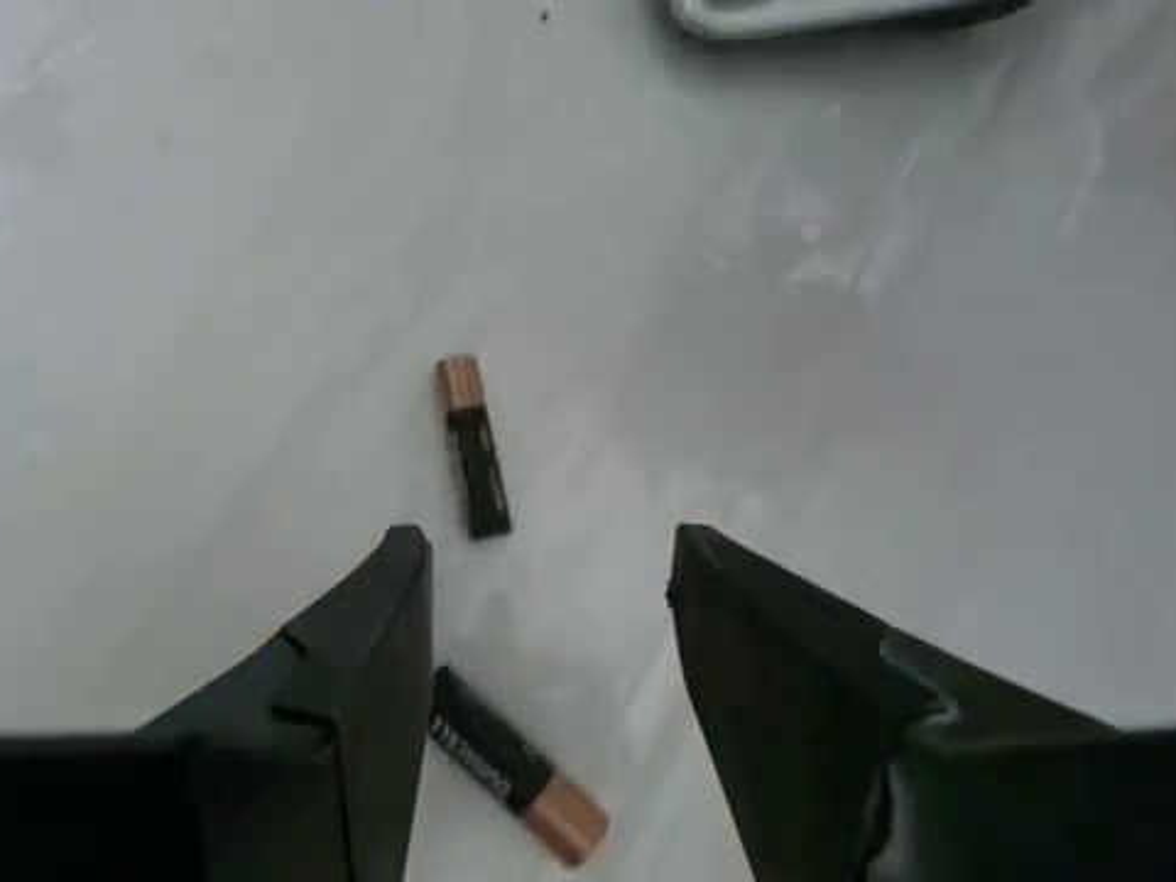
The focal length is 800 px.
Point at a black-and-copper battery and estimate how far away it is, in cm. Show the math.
Position in the image: (464, 400)
Opposite edges: (453, 356), (492, 535)
Apparent size = sqrt((492 - 453)^2 + (535 - 356)^2) = 183 px
Real size ≈ 4.4 cm
Distance from the camera = focal length * real size / apparent size = 800 * 4.4 / 183 = 19.2 cm
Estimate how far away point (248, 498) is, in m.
0.184
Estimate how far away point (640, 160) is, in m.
0.224
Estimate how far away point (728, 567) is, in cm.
9.1
